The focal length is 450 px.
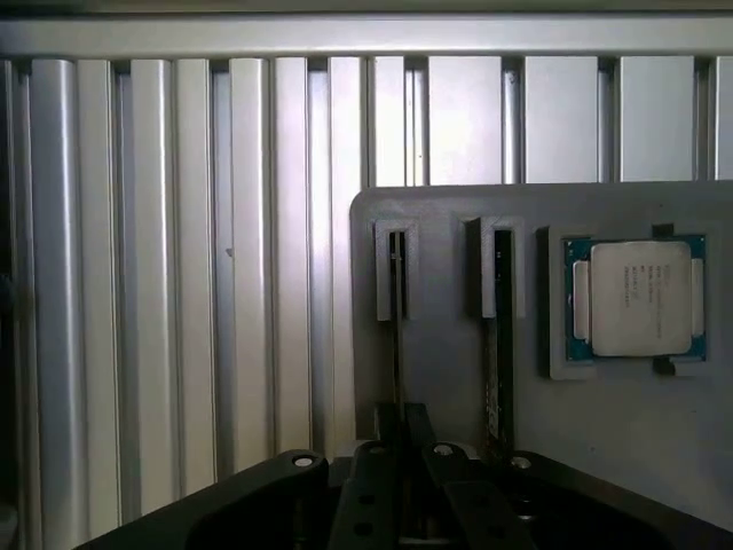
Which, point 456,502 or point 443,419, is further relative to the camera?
point 443,419

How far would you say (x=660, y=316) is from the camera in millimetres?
163

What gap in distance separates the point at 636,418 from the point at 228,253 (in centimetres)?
17.7

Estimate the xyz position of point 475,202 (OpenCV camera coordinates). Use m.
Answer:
(0.043, -0.030, 0.175)

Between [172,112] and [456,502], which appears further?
[172,112]

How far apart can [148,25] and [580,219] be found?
191mm

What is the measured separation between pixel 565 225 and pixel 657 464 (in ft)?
0.336

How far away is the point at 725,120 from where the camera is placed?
185 millimetres

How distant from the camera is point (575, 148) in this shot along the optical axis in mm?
184

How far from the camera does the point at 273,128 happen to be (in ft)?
0.608

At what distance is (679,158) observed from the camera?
184 millimetres

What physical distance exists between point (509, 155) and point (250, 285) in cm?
11.9

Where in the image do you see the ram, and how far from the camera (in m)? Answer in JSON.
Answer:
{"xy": [397, 332], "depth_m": 0.160}

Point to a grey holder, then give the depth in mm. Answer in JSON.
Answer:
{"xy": [446, 354], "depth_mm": 176}

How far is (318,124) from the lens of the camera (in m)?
0.186

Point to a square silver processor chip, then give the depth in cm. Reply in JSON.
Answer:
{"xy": [639, 299], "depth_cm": 16.3}

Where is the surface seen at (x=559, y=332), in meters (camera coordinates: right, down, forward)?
(0.072, 0.020, 0.166)

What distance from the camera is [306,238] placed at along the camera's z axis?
18.5cm

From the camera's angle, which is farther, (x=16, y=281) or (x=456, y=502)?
(x=16, y=281)

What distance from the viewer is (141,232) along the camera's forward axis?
185mm
